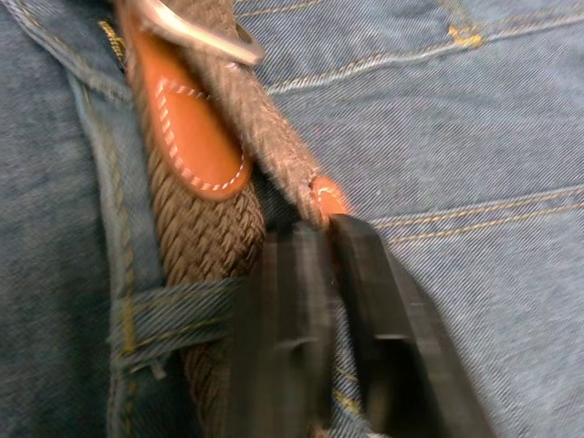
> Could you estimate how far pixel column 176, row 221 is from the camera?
3.3 in
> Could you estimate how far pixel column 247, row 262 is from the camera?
3.3 in
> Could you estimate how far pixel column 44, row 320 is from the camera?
3.1 in
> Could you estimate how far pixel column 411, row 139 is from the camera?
5.1 in
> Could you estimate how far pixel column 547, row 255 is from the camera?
5.0 in
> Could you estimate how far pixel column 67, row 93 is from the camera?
3.9 in
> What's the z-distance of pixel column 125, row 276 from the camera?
3.2 in
